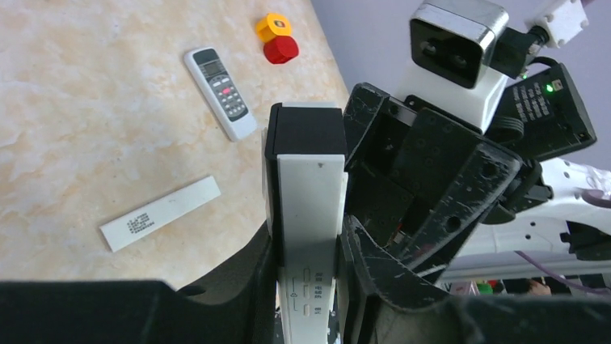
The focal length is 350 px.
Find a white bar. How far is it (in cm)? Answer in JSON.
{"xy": [141, 222], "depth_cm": 36.9}
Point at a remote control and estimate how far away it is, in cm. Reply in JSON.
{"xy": [208, 70], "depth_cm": 47.3}
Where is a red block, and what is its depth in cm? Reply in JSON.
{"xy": [282, 50], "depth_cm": 59.7}
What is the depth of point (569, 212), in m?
0.352
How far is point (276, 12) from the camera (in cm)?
66.5
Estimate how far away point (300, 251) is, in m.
0.120
